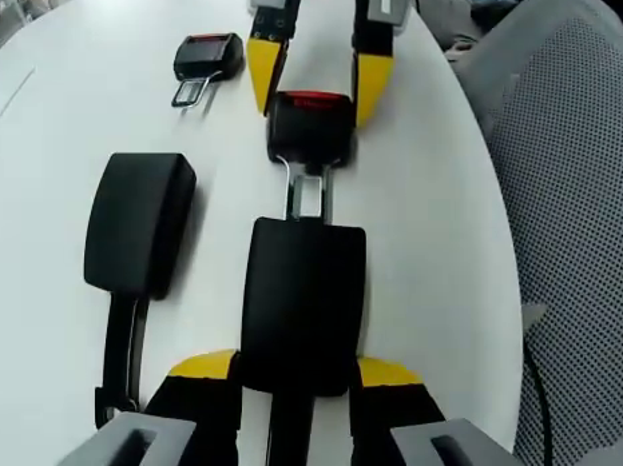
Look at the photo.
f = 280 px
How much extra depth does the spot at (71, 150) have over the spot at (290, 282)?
0.040 m
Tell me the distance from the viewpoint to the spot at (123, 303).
0.118 m
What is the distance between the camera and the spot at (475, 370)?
0.132 m
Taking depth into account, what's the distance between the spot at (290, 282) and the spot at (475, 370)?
0.122 m
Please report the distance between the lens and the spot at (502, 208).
0.171 m
